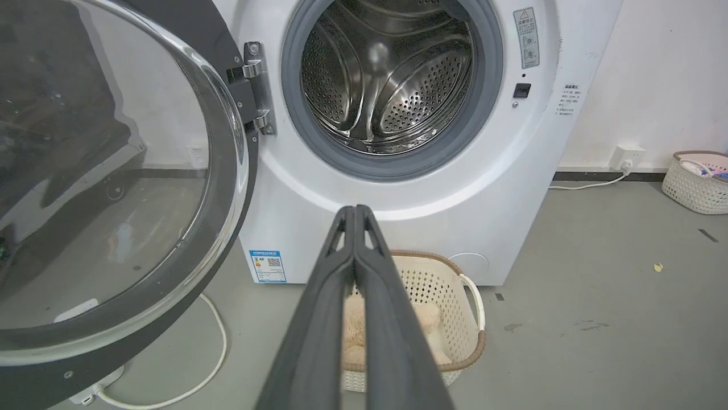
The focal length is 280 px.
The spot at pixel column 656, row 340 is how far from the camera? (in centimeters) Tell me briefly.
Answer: About 58.1 cm.
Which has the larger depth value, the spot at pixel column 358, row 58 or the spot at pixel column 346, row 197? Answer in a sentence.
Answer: The spot at pixel column 358, row 58 is further away.
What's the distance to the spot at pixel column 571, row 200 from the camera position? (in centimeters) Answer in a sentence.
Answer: It's about 101.8 cm away.
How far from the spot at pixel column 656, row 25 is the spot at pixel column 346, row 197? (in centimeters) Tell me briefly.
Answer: Just about 113.1 cm.
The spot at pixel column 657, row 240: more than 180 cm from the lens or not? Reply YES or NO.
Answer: NO
